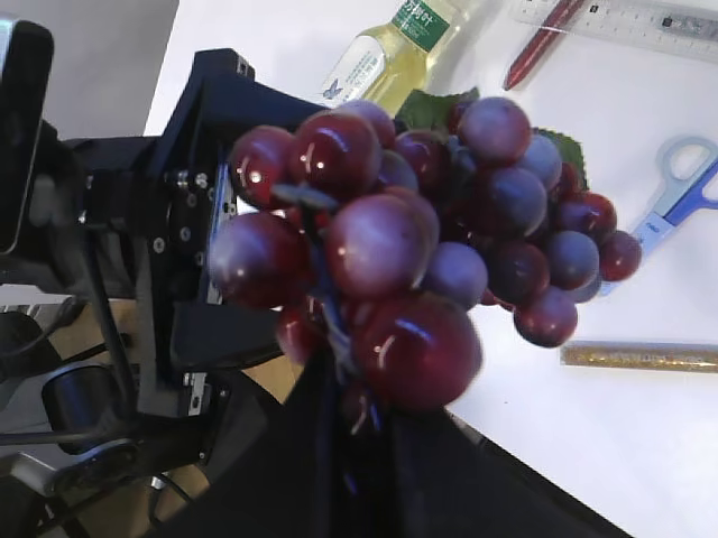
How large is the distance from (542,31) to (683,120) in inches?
4.72

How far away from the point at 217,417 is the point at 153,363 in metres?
0.425

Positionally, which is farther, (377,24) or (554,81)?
(377,24)

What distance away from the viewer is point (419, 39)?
1.457 ft

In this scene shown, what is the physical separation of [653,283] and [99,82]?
32.68 inches

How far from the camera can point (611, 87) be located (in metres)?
0.396

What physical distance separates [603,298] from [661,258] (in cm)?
4.7

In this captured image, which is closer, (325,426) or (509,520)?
(509,520)

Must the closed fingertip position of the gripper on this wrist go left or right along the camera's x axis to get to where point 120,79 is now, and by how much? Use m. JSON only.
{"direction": "left", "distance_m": 0.380}

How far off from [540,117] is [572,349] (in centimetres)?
17.7

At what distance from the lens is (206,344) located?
0.612 ft

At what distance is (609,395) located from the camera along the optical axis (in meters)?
0.390

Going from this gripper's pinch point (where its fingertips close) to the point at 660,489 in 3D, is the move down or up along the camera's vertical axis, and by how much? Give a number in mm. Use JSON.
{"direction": "down", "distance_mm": 136}

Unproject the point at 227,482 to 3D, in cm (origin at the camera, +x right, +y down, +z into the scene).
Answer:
(-1.7, 3.0, 7.1)

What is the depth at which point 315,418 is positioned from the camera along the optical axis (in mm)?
87

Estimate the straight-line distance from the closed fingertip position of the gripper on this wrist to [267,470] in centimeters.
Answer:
4.9

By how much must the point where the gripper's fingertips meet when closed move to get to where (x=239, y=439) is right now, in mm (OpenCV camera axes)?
(-124, 174, 451)

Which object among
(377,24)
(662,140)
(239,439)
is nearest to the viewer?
(662,140)

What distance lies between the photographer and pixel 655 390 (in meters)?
0.373

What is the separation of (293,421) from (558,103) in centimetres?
39.3

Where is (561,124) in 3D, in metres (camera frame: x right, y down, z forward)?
(0.151, -0.092, 0.417)

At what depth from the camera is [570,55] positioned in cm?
41.4

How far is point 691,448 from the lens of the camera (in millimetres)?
359

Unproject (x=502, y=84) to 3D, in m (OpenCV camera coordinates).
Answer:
(0.114, -0.131, 0.445)

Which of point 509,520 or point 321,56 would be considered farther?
point 321,56

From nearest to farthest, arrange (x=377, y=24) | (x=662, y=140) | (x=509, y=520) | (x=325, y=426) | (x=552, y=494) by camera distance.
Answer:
(x=509, y=520) → (x=325, y=426) → (x=662, y=140) → (x=552, y=494) → (x=377, y=24)

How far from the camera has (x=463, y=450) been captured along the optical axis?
0.079m
